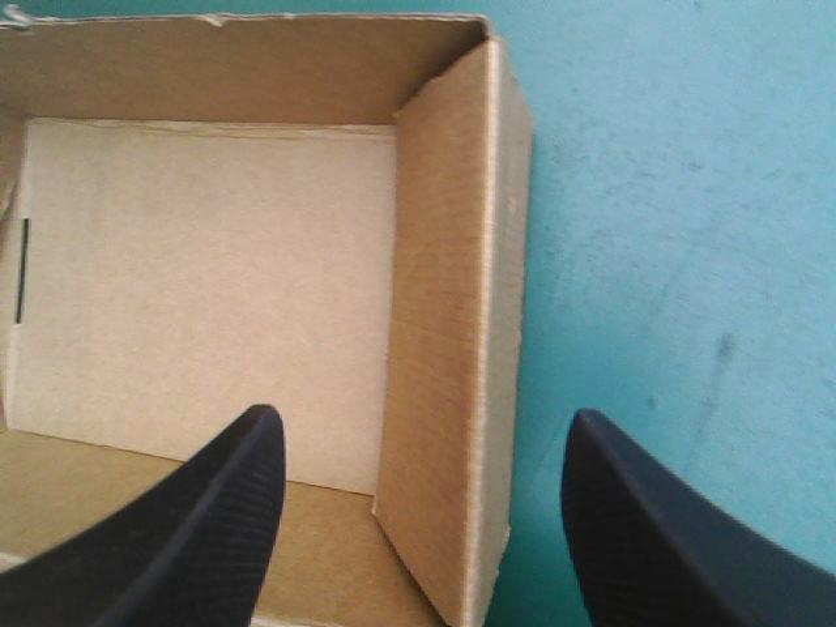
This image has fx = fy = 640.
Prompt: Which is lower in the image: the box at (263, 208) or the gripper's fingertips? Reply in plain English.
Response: In the image, the gripper's fingertips appear lower than the box at (263, 208).

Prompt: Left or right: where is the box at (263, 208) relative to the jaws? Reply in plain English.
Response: To bring the tool in line with the box at (263, 208), nudge it left.

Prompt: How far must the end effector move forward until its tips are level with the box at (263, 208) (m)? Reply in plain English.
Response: The remaining forward travel before the fingers are even with the box at (263, 208) is 0.218 metres.

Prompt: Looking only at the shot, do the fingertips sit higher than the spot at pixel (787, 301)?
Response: No.

